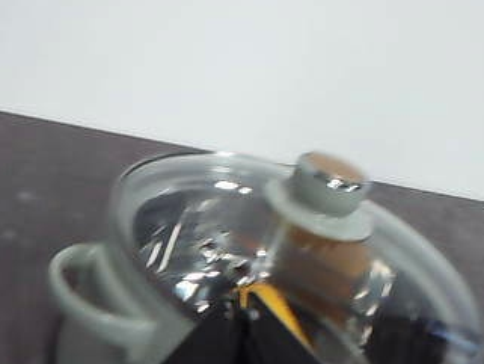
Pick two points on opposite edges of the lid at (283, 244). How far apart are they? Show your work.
Real size ≈ 24.0 cm
Opposite edges: (122, 177), (478, 325)
Size in the image = sqrt((478 - 122)^2 + (325 - 177)^2) = 386 px
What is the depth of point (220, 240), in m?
0.498
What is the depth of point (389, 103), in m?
0.973
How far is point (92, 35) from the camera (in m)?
0.809
